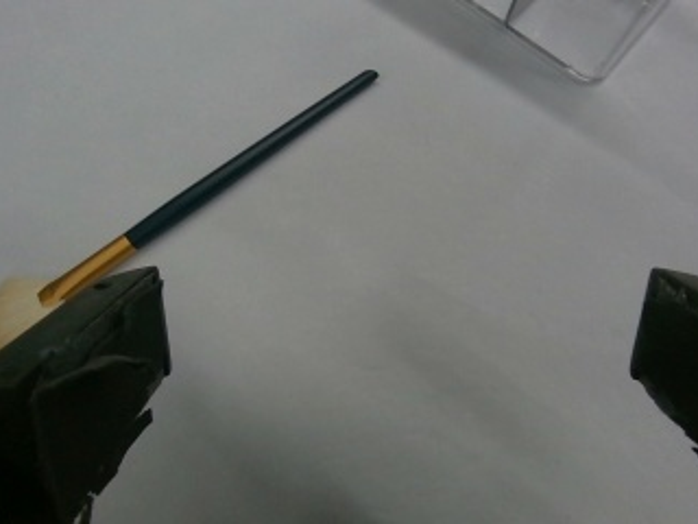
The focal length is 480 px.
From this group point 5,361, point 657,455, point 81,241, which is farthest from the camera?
point 81,241

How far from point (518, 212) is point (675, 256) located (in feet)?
0.185

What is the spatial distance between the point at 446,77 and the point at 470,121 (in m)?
0.021

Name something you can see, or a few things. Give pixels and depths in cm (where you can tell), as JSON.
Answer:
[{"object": "clear box", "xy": [572, 27]}, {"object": "brush", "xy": [186, 201], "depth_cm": 17.1}]

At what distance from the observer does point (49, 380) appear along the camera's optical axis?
0.198 ft

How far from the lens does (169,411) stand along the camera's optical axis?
15.7cm

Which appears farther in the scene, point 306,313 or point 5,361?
point 306,313

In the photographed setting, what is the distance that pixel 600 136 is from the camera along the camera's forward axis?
176mm

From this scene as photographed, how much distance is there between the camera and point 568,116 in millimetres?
178

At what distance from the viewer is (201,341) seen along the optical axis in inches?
6.40

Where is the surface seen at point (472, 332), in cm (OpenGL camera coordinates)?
(4.2, -2.4, -16.0)

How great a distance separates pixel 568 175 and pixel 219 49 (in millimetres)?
144

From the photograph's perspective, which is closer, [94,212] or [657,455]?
[657,455]

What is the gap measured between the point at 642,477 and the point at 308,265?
12.8 centimetres

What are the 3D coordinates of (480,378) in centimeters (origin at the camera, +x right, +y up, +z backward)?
(4.4, -3.9, -15.7)

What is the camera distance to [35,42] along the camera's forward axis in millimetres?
194

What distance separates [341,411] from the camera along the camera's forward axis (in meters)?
0.156

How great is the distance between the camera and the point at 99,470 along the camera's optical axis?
0.069m
